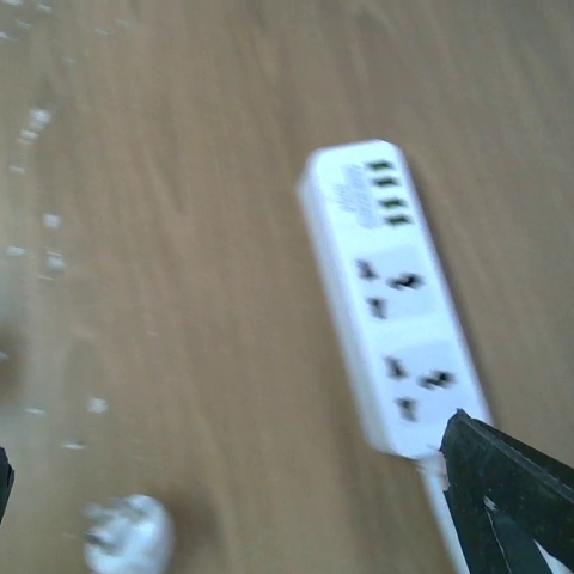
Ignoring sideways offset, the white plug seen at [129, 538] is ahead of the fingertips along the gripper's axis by 2.3 inches.
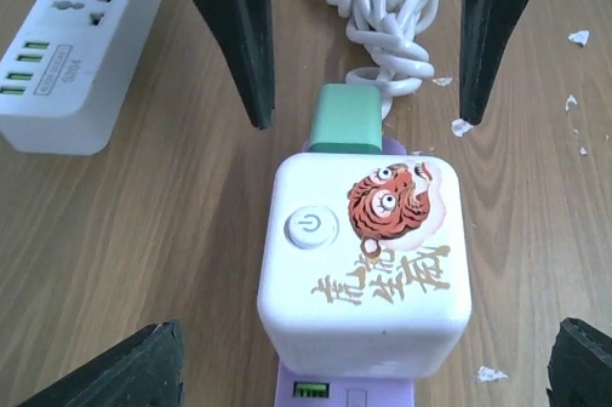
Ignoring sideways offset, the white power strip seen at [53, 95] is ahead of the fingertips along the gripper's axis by 5.9 inches.
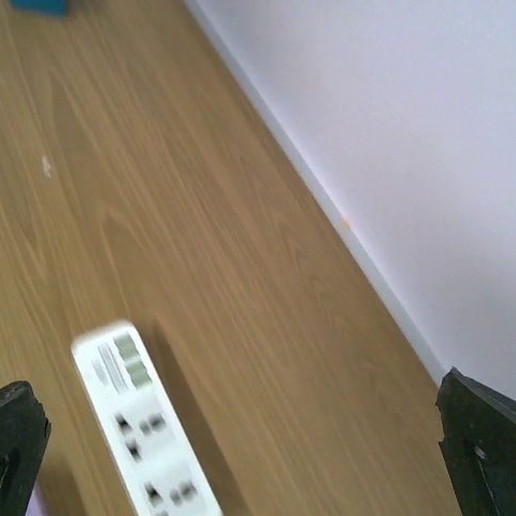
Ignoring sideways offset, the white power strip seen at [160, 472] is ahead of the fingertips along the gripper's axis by 4.7 inches.
